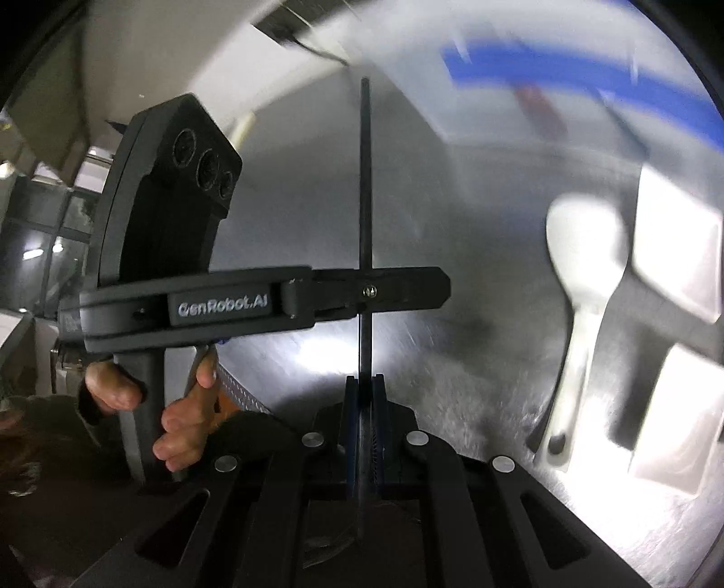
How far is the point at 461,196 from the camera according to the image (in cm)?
24.9

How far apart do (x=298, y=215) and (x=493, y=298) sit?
293 millimetres

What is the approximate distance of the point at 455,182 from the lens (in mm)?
253

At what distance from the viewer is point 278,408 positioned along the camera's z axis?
355mm

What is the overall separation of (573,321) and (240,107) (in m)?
0.946

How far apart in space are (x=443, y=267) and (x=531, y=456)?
19.2 cm

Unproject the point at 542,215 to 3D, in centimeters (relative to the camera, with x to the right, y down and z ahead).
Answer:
(16.4, -8.3, 20.0)

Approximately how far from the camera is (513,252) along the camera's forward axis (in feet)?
0.705

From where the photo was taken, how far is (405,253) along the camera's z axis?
0.277m

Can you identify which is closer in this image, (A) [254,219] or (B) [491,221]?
(B) [491,221]

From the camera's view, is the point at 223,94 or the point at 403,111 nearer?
the point at 403,111

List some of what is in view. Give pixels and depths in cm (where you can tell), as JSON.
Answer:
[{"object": "white ceramic spoon", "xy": [583, 280], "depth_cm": 17.4}, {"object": "thin black chopstick", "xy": [365, 189]}]

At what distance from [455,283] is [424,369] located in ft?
0.278

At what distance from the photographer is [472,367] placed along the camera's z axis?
0.734 feet

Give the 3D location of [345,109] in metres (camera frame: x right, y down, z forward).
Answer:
(-0.022, -0.322, 0.369)

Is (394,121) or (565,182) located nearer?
(565,182)

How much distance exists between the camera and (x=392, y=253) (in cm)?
28.6

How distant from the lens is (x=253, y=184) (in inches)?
19.28
